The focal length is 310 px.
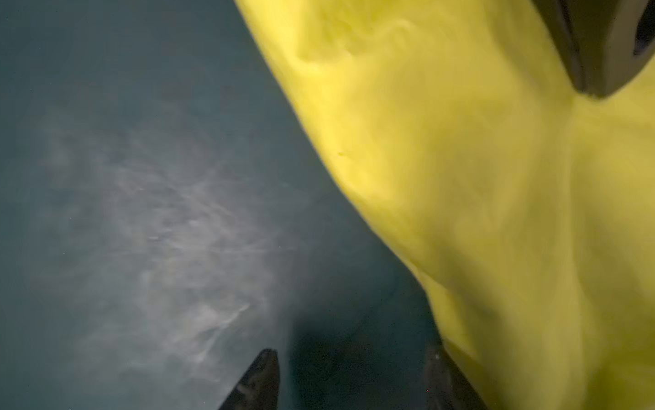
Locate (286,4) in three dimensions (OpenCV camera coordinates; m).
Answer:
(-0.012, -0.058, 0.094)

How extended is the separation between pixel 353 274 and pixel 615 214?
91 millimetres

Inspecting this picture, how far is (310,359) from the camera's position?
11.5 centimetres

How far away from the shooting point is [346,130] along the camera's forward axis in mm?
96

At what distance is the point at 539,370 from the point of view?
94mm

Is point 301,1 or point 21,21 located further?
point 21,21

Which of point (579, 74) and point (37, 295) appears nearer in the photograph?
point (579, 74)

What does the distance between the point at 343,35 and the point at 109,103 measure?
0.298ft

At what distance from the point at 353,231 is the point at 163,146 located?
78 mm

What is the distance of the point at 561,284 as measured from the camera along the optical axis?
0.10 metres

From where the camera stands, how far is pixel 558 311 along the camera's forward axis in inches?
3.79

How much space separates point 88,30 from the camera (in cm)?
11.9

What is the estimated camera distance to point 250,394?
0.281 feet

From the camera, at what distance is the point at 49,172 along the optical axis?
0.12m

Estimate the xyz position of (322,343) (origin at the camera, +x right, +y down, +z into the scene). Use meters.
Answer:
(-0.002, 0.048, 0.116)

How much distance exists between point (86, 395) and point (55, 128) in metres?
0.09

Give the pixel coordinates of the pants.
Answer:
(490, 186)

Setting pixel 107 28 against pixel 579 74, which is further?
pixel 107 28
